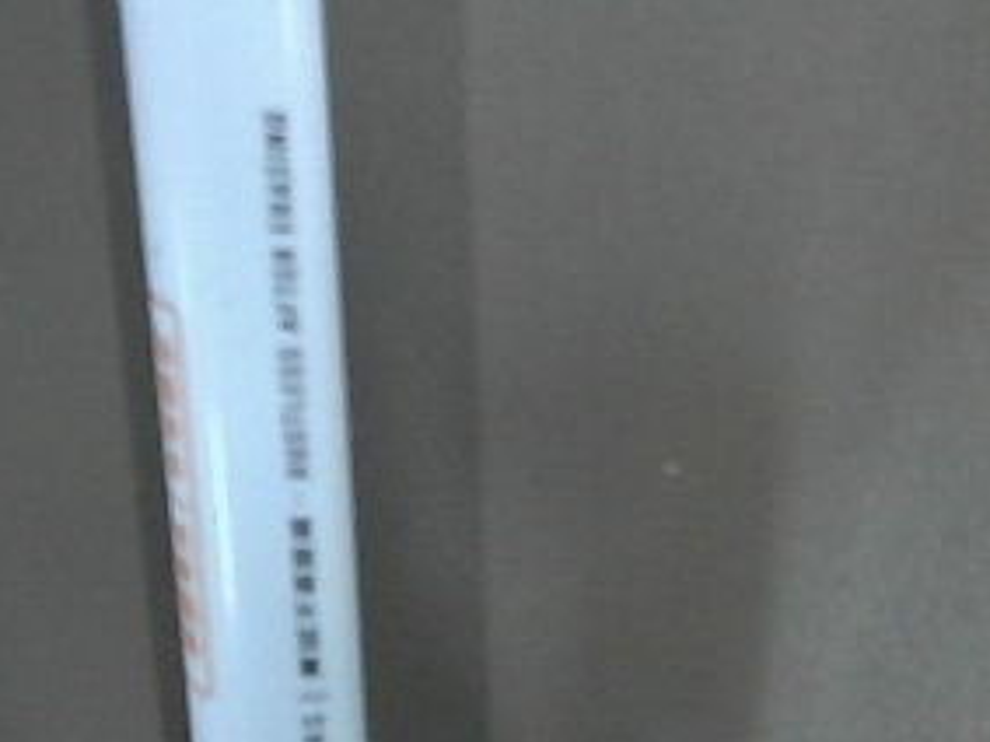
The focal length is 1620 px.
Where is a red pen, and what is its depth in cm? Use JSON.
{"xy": [225, 456], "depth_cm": 12.8}
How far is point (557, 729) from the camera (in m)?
0.149
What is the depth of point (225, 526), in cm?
13.0
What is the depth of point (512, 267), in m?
0.137
